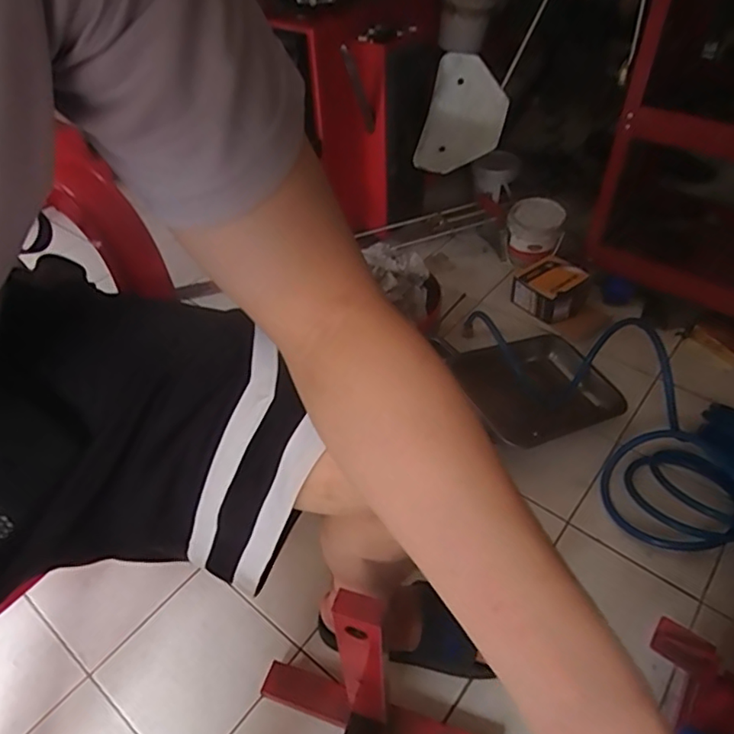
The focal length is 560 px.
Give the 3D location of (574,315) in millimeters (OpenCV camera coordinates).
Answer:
(430, -107, 1166)

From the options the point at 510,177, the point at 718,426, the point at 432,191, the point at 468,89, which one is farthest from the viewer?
the point at 432,191

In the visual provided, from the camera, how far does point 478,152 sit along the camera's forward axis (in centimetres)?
112.2

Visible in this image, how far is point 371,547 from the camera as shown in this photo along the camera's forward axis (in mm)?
465

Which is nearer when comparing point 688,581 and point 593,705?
point 593,705

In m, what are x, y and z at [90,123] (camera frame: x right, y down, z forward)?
(-0.114, -0.100, 0.231)

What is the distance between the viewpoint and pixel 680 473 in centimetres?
90.2

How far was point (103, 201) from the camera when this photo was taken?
52.6 cm

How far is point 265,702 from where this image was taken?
2.340ft

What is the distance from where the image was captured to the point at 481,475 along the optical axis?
28.6 centimetres

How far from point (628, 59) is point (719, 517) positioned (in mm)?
741

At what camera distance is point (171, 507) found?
0.41m

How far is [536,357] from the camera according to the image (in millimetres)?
1077

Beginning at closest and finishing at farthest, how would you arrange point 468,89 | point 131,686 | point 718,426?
point 131,686, point 718,426, point 468,89

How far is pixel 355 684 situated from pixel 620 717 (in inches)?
13.92

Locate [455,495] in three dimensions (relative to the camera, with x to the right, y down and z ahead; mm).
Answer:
(44, 65, 282)

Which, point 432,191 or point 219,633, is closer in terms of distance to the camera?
point 219,633

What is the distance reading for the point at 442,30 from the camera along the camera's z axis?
3.930 ft

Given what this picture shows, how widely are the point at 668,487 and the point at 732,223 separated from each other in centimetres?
67.1

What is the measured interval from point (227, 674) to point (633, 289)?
101.4 centimetres

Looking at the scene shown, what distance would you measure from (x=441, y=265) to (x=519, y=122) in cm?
45.7

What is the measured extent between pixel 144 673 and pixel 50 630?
0.15 metres

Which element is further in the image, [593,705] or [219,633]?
[219,633]
